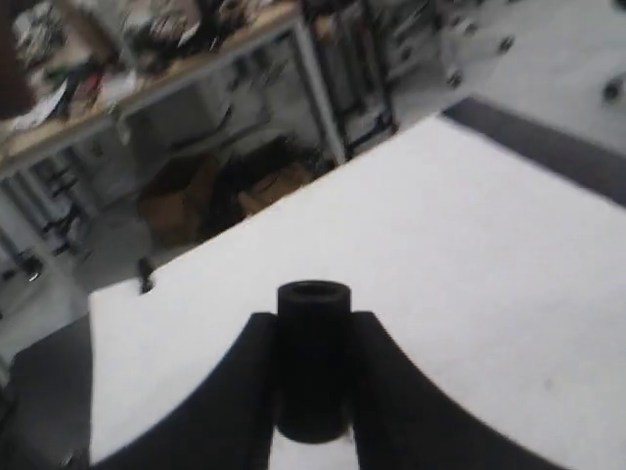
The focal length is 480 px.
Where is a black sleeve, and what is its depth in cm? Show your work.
Position in the image: (313, 306)
Edge pixels: (313, 280), (313, 443)
Apparent span = 443 − 280 = 163 px
Actual span ≈ 3.5 cm
Distance from the camera = focal length × actual span ÷ apparent span = 480 × 3.5 ÷ 163 = 10.3 cm
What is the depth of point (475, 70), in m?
2.476
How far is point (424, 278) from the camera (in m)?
0.527
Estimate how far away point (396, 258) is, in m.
0.569
